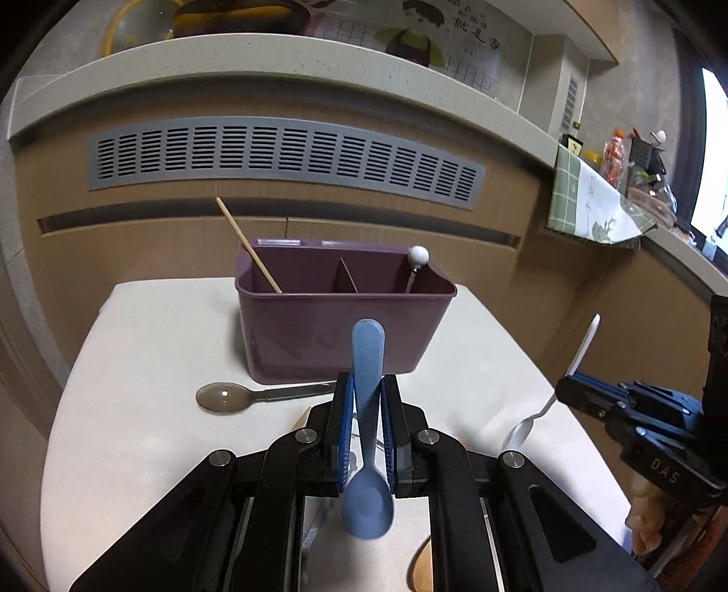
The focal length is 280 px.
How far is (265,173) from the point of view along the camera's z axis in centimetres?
30.1

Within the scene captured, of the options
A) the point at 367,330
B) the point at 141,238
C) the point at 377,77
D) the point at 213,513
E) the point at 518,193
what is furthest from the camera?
the point at 518,193

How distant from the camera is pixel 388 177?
35.3 centimetres

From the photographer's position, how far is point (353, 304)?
0.216 m

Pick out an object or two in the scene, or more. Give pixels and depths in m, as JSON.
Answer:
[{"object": "white table", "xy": [137, 364], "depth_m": 0.210}, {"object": "blue spoon", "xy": [367, 437], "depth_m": 0.121}, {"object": "chopstick", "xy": [248, 246], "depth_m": 0.224}]

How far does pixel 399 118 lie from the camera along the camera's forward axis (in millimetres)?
306

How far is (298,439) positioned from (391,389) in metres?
0.044

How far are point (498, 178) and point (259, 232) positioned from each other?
389 millimetres

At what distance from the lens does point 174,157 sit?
0.805 feet

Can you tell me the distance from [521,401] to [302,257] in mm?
296

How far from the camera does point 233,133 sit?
0.844 feet

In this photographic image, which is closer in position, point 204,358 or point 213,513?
point 213,513

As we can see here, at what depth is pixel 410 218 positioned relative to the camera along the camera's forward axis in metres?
0.411

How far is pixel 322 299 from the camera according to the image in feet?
0.667

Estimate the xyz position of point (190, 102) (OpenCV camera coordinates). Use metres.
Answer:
(-0.206, -0.241, 0.213)

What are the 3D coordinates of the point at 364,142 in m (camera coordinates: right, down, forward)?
(-0.001, -0.210, 0.314)

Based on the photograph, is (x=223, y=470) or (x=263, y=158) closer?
(x=223, y=470)

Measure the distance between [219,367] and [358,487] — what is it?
0.633ft
